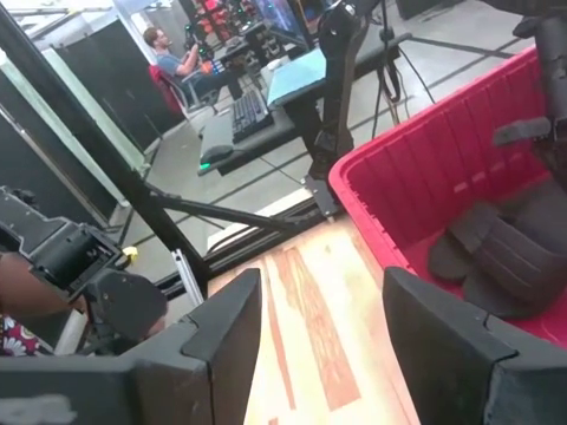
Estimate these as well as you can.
To grasp the black slide at pixel column 513, row 249, the jaws have to slide right.
The forward distance from the fingertips along the gripper's pointing direction to the black slide at pixel column 513, row 249 is 31 cm.
